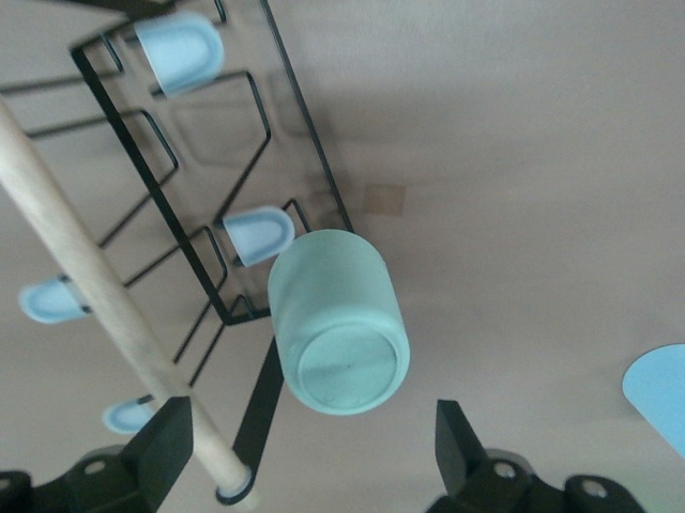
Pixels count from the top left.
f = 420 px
the green cup at column 337, row 322 distance to camera (centimeters):
18.4
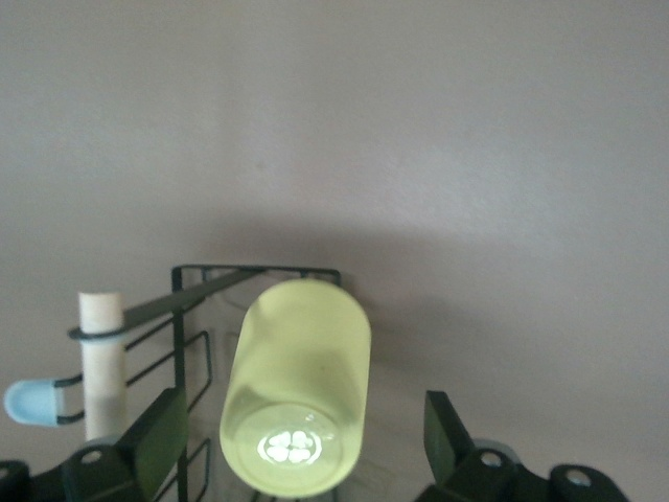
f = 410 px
the yellow cup at column 297, row 387 distance to camera (centimeters):
15.6
